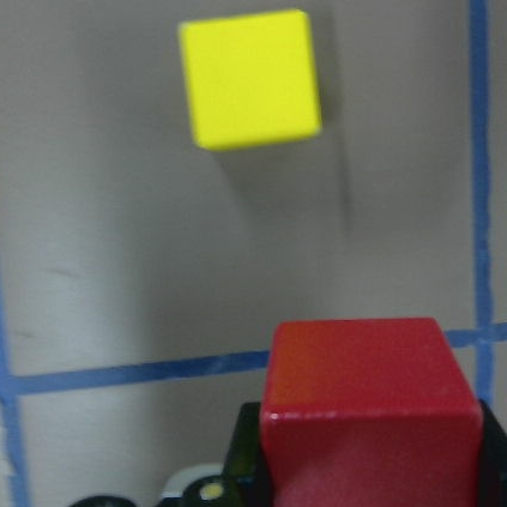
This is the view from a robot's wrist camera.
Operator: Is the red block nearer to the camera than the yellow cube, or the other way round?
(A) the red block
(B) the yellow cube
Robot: A
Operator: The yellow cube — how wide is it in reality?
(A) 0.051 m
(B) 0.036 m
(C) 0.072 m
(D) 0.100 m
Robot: A
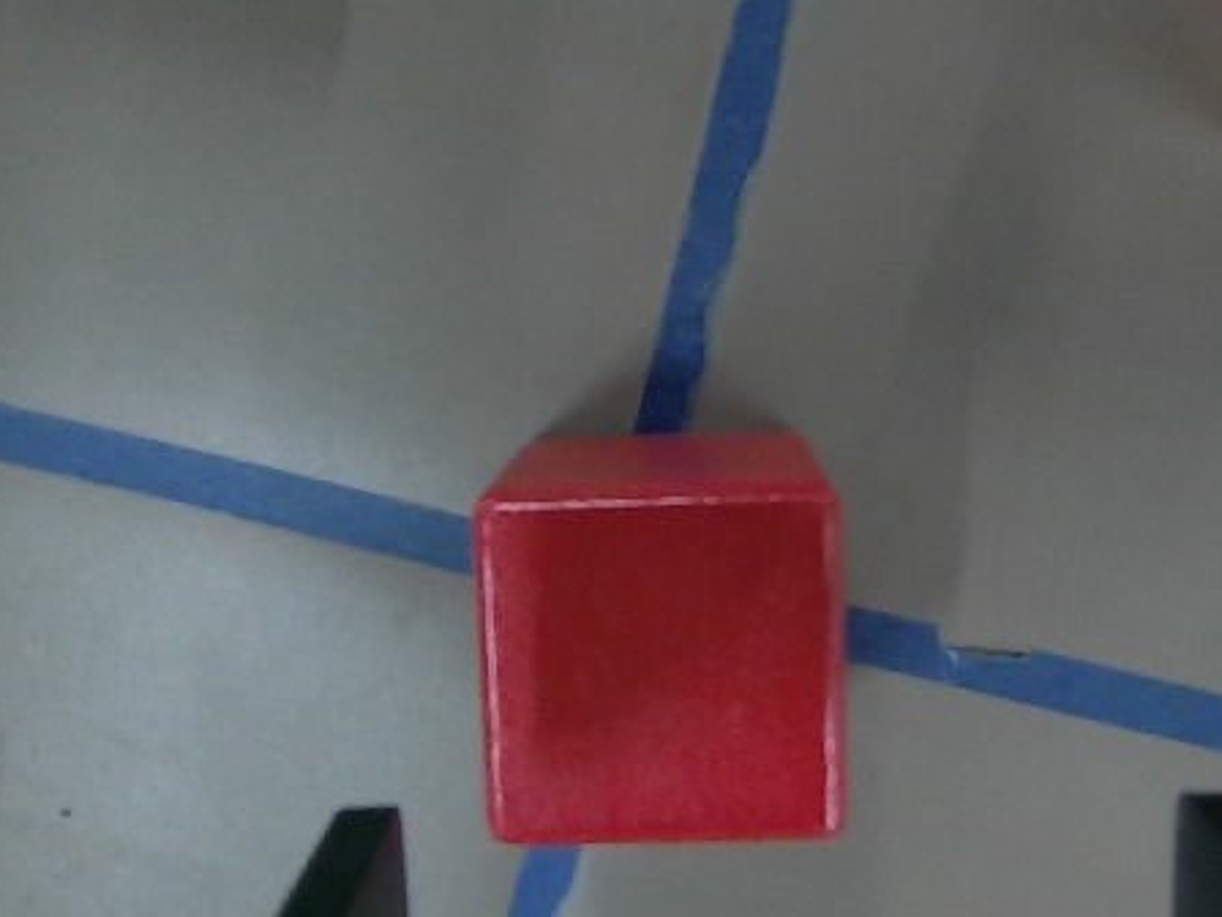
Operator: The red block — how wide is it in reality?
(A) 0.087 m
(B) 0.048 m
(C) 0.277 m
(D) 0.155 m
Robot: B
